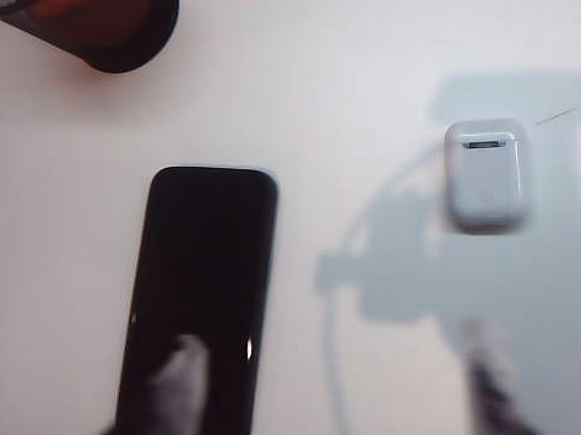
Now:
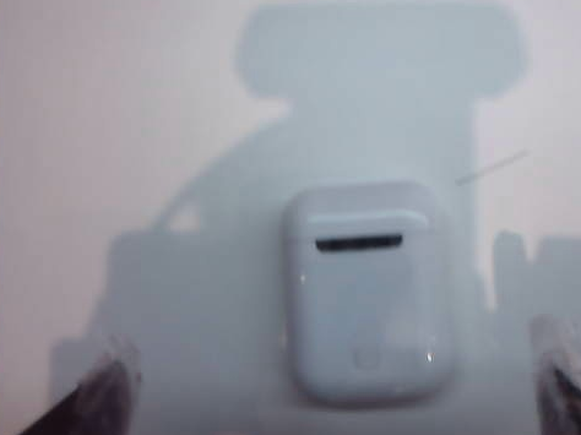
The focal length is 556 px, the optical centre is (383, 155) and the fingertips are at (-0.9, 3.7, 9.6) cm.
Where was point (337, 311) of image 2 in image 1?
[472, 175]
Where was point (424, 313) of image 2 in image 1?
[515, 176]
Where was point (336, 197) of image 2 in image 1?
[471, 124]
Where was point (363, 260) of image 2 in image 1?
[485, 152]
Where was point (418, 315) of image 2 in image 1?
[512, 177]
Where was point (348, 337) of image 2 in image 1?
[478, 187]
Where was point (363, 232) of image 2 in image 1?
[484, 140]
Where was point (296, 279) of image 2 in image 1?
[451, 161]
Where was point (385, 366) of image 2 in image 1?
[496, 201]
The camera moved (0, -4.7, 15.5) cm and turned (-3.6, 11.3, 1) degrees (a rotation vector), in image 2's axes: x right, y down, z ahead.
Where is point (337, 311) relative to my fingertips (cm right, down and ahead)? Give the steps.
In image 1: (472, 175)
Lens distortion: small
Without the rotation = (472, 175) rotated by (3.6, -11.3, -1) degrees = (362, 139)
Disparity in y = 139 - 311 = -172 px
Pixels from centre = 139 - 155 = -16 px
Depth = (focal length · move down - pixels from centre · move ahead) / disparity = (556 · (-4.7) - (-16) · 15.5) / (-172) = (-2613.2 - (-248)) / (-172) = -2365.2 / (-172) = 13.8 cm
Right of the camera = (x - centre x) · depth / focal length = (337 - 383) · 13.8 / 556 = -1.1 cm
Down from the camera = (y - centre y) · depth / focal length = (311 - 155) · 13.8 / 556 = 3.9 cm
Offset = (right, down, depth) - fingertips = (-1.1, 3.9, 13.8) - (-0.9, 3.7, 9.6) = (-0.2, 0.2, 4.2) cm
Between the fingers? no
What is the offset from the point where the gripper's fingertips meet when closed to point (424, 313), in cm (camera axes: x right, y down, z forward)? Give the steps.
In image 1: (515, 176)
Lens distortion: small
Without the rotation = (515, 176) rotated by (3.6, -11.3, -1) degrees = (403, 140)
Disparity in y = 140 - 313 = -173 px
Pixels from centre = 140 - 155 = -15 px
Depth = (focal length · move down - pixels from centre · move ahead) / disparity = (556 · (-4.7) - (-15) · 15.5) / (-173) = (-2613.2 - (-232.5)) / (-173) = -2380.7 / (-173) = 13.8 cm
Right of the camera = (x - centre x) · depth / focal length = (424 - 383) · 13.8 / 556 = 1.0 cm
Down from the camera = (y - centre y) · depth / focal length = (313 - 155) · 13.8 / 556 = 3.9 cm
Offset = (right, down, depth) - fingertips = (1.0, 3.9, 13.8) - (-0.9, 3.7, 9.6) = (1.9, 0.2, 4.2) cm
Between the fingers? no
